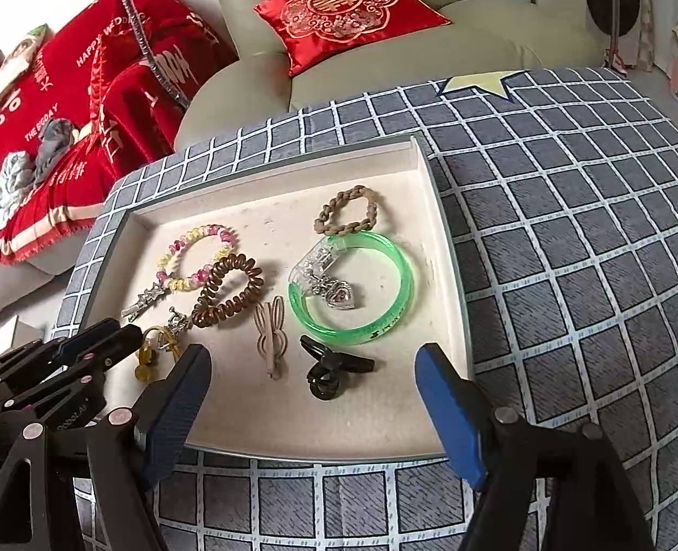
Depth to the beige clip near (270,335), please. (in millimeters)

203 millimeters

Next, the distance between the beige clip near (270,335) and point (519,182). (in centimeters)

21.3 centimeters

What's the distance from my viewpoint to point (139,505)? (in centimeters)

4.5 centimeters

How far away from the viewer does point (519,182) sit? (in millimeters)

221 millimeters

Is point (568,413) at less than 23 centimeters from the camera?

Yes

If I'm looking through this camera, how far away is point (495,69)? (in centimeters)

47.2 centimeters

